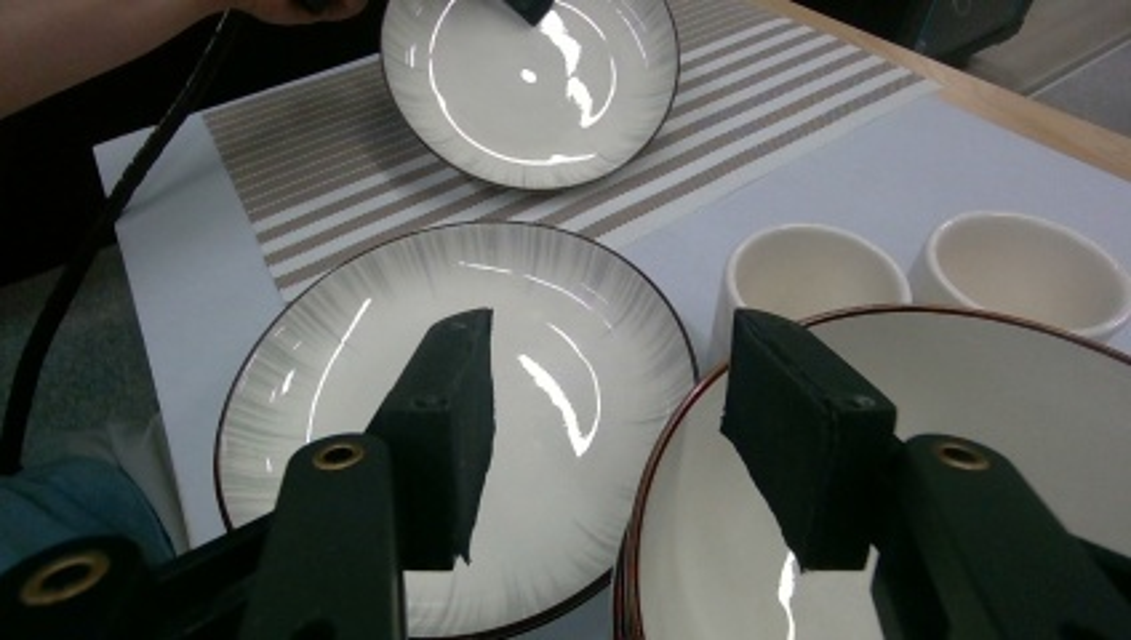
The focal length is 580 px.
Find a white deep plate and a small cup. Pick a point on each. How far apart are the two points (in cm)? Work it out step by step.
White deep plate: at (534, 102), depth ≈ 36.5 cm
Small cup: at (806, 270), depth ≈ 23.4 cm
Gap in the image plane ≈ 16.5 cm
Depth gap = 36.5 − 23.4 = 13.1 cm
Total distance = √(gap in the image plane² + depth gap²) = √(16.5² + 13.1²) = 21.1 cm
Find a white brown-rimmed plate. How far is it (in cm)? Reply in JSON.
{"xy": [590, 348], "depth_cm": 25.7}
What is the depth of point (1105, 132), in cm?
39.6
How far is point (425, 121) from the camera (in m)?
0.349
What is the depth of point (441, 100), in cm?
35.7
